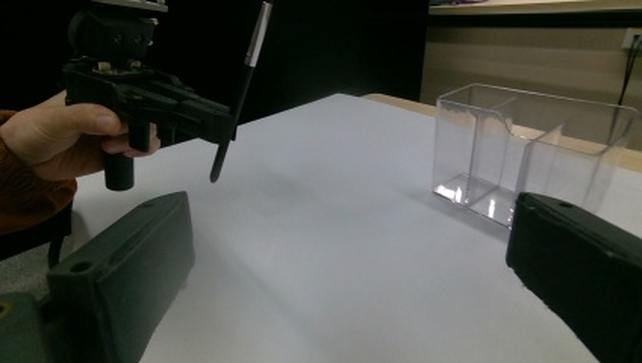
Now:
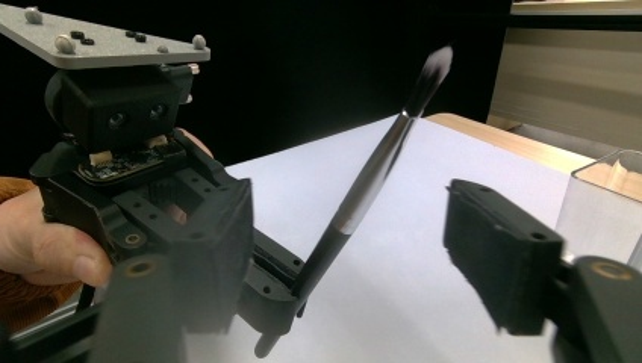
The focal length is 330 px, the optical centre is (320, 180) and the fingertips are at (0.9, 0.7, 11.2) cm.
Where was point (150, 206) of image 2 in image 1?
[141, 90]
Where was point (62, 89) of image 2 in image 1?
[85, 19]
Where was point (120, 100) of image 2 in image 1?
[121, 26]
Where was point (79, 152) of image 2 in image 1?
[90, 63]
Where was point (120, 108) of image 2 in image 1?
[121, 30]
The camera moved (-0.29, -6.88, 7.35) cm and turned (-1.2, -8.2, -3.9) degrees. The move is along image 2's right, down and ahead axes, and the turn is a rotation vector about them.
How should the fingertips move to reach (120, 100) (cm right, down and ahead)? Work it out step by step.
Same point in image 1: (121, 26)
Lens distortion: small
Corrected for the turn = (121, 26) rotated by (1.2, 8.2, 3.9) degrees = (189, 18)
Shift in y = 18 - 100 = -82 px
Pixels from centre = 18 - 180 = -162 px
Depth = (focal length × move down - pixels from centre × move ahead) / shift = (330 × (-6.88) - (-162) × 7.35) / (-82) = (-2270.4 - (-1190.7)) / (-82) = -1079.7 / (-82) = 13.2 cm
Right of the camera = (x - centre x) × depth / focal length = (120 - 320) × 13.2 / 330 = -8.0 cm
Down from the camera = (y - centre y) × depth / focal length = (100 - 180) × 13.2 / 330 = -3.2 cm
From the fingertips = (right, down, depth) - fingertips = (-8.0, -3.2, 13.2) - (0.9, 0.7, 11.2) = (-8.9, -3.9, 2.0) cm
If I closed now, would that point be between the fingertips? no
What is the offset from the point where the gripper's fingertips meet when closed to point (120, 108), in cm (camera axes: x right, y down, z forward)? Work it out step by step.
Same point in image 1: (121, 30)
Lens distortion: small
Corrected for the turn = (121, 30) rotated by (1.2, 8.2, 3.9) degrees = (189, 21)
Shift in y = 21 - 108 = -87 px
Pixels from centre = 21 - 180 = -159 px
Depth = (focal length × move down - pixels from centre × move ahead) / shift = (330 × (-6.88) - (-159) × 7.35) / (-87) = (-2270.4 - (-1168.65)) / (-87) = -1101.75 / (-87) = 12.7 cm
Right of the camera = (x - centre x) × depth / focal length = (120 - 320) × 12.7 / 330 = -7.7 cm
Down from the camera = (y - centre y) × depth / focal length = (108 - 180) × 12.7 / 330 = -2.8 cm
From the fingertips = (right, down, depth) - fingertips = (-7.7, -2.8, 12.7) - (0.9, 0.7, 11.2) = (-8.6, -3.5, 1.5) cm
If I closed now, would that point be between the fingertips? no
